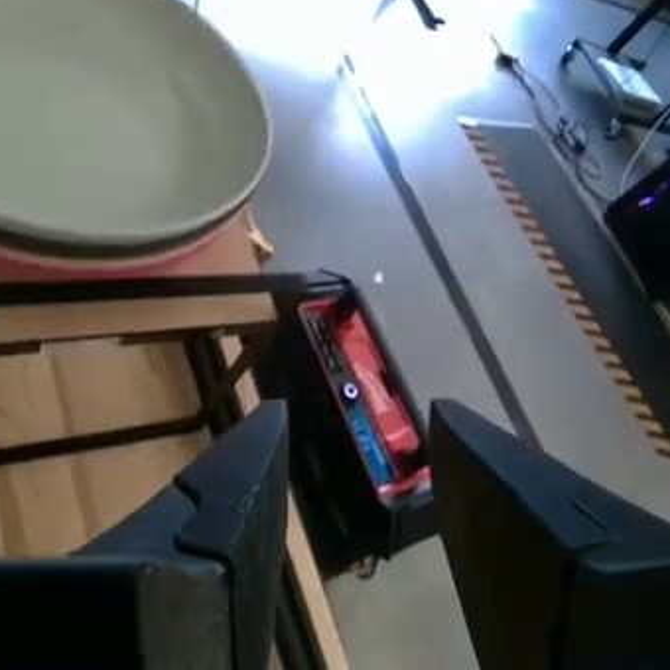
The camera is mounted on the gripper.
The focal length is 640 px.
[request] In the wrist cam view, is the off-white plate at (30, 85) up or down from where the gripper points, and by how much, in cm?
[reply] Up by 5.2 centimetres.
[request] In image terms, is the off-white plate left of the end effector?
[reply] Yes.
[request] What's the approach distance from the fingertips to the off-white plate, in cm?
[reply] 22.5 centimetres.
